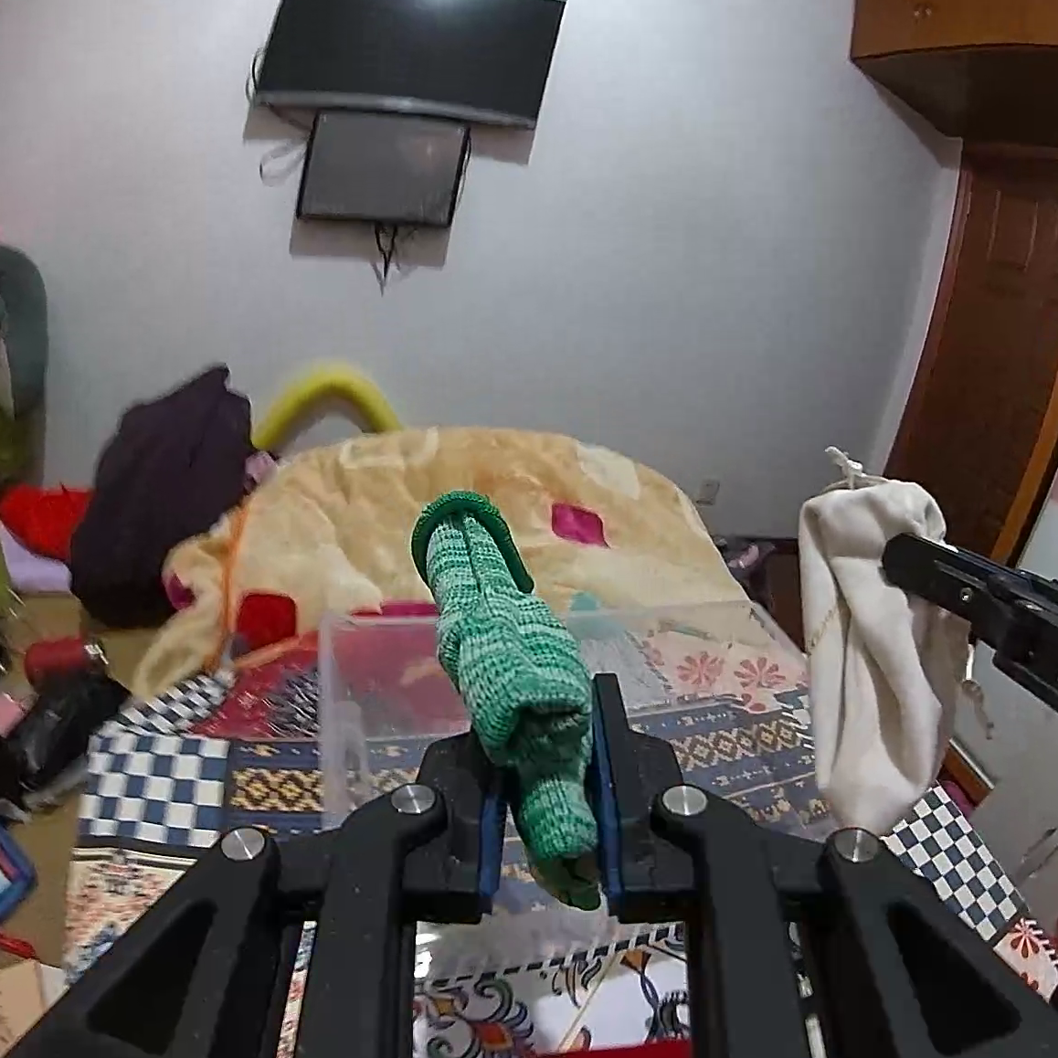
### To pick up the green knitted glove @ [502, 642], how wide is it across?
2.0 cm wide.

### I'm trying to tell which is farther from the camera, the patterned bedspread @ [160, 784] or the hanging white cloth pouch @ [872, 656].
It would be the patterned bedspread.

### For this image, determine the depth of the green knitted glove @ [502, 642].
Roughly 8.6 cm from the viewpoint.

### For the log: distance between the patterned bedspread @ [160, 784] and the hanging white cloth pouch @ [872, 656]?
Best guess: 32.9 cm.

